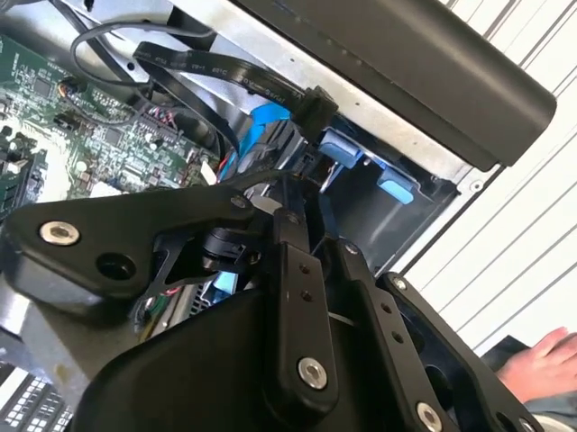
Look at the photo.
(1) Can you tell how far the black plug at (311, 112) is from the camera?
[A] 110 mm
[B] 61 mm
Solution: A
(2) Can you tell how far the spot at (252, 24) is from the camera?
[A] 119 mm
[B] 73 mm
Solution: A
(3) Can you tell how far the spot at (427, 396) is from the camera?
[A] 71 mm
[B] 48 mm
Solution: A
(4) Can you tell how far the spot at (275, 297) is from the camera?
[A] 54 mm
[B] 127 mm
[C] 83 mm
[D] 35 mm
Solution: C
